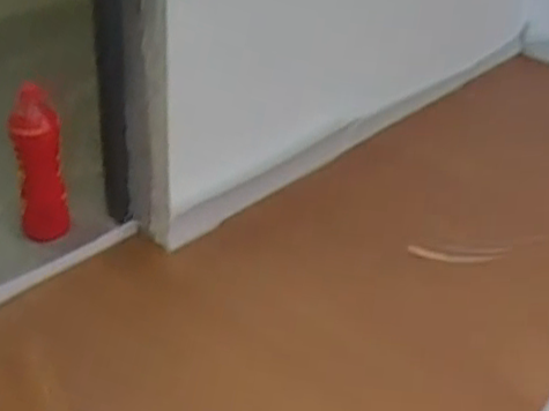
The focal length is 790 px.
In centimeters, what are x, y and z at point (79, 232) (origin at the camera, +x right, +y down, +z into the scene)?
(-34.5, 4.8, 139.4)

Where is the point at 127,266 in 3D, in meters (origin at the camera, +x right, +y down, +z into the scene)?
(-0.252, 0.104, 1.355)

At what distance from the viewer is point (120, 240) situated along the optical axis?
54.67 inches

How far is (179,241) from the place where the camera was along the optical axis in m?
1.41

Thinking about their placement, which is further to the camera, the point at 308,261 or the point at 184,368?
the point at 308,261

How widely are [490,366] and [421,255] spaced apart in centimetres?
22.6

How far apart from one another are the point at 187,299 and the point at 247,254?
5.99 inches

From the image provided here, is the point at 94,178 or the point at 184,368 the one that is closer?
the point at 184,368

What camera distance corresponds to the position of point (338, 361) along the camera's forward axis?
1.35 metres

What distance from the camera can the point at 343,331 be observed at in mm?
1363

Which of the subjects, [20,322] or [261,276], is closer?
[20,322]

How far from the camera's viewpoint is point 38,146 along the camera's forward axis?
1.25 meters

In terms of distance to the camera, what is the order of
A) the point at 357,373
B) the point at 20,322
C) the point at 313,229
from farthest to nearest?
the point at 313,229
the point at 357,373
the point at 20,322

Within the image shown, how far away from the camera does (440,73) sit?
1917 millimetres

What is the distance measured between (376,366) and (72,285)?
1.741ft

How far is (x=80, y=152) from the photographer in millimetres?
1436

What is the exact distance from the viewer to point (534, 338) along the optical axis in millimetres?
1387

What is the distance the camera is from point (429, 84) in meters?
1.92

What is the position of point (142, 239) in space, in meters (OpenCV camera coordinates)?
(-0.234, 0.061, 1.402)

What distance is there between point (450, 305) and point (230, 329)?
384mm

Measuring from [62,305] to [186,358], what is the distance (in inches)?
8.61

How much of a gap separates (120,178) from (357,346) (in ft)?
1.67

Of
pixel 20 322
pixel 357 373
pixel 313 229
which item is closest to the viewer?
pixel 20 322
